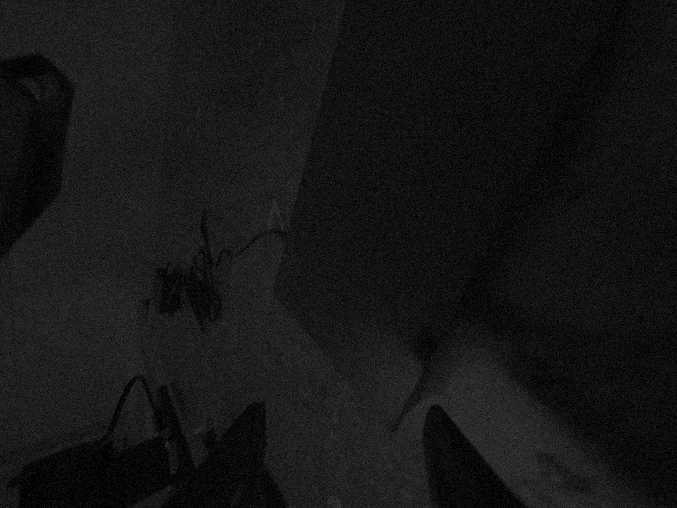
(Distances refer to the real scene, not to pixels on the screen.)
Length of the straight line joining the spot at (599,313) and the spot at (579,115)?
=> 6.0 centimeters
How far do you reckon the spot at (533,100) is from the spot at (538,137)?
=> 1.0 centimeters
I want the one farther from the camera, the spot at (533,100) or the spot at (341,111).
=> the spot at (341,111)
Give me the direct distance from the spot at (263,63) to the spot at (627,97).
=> 23.0 centimeters
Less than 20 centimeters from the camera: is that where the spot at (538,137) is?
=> yes
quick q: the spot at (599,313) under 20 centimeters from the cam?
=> yes
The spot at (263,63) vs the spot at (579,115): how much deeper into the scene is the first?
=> 14.0 centimeters
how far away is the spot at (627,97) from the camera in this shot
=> 8.3 centimeters
